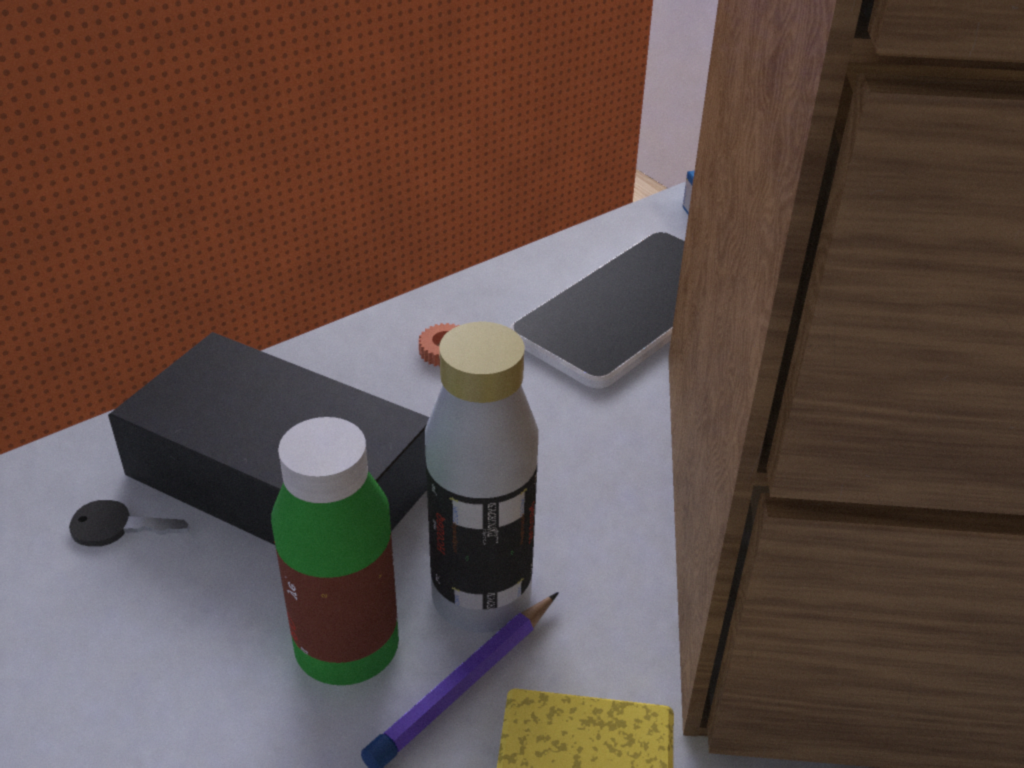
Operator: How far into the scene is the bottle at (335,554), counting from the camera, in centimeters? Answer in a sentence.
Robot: Its depth is about 39.4 cm.
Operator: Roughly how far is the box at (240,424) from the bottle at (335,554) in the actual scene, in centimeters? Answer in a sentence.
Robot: I'd say 12.9 cm.
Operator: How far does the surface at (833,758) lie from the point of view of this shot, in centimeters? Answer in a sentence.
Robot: It's roughly 41.0 cm from the lens.
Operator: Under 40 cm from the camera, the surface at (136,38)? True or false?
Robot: False.
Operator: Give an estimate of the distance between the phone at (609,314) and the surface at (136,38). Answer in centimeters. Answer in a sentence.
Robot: They're about 46.0 cm apart.
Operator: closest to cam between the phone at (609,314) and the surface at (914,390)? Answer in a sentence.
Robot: It's the surface at (914,390).
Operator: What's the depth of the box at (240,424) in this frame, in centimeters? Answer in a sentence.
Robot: The camera is 50.0 cm from the box at (240,424).
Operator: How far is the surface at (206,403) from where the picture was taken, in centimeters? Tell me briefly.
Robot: 51.1 cm.
